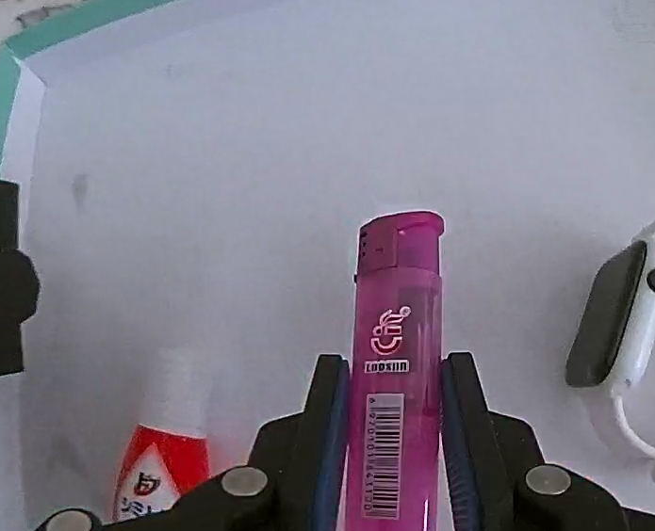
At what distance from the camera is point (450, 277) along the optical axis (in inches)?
6.33

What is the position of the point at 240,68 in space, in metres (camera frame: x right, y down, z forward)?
(-0.032, -0.070, 0.200)

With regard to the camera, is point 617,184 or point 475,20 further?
point 475,20

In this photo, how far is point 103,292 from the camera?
18.7cm

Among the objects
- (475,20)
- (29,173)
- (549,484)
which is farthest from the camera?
(29,173)

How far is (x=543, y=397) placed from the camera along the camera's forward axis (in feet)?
0.476

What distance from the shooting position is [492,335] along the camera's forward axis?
153 mm

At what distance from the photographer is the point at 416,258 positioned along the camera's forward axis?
0.413 ft

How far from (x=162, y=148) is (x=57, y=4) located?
129 millimetres

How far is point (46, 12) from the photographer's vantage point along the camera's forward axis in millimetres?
249

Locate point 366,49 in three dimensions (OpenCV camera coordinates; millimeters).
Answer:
(12, -74, 189)

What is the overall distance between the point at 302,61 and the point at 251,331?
94 millimetres

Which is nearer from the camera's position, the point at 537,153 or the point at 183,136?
the point at 537,153

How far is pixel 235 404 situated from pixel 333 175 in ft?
0.247

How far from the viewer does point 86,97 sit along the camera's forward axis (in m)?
0.215

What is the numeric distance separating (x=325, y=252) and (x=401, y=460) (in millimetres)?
75

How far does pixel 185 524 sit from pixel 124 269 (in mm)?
129

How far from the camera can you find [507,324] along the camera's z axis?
0.153 m

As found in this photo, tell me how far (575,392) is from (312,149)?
108mm

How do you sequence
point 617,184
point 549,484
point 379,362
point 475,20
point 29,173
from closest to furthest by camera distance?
point 549,484
point 379,362
point 617,184
point 475,20
point 29,173

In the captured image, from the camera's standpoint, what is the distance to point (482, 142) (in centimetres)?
17.0

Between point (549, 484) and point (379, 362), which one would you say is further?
point (379, 362)

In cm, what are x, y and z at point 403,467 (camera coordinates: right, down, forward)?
(1.5, 4.1, 11.2)
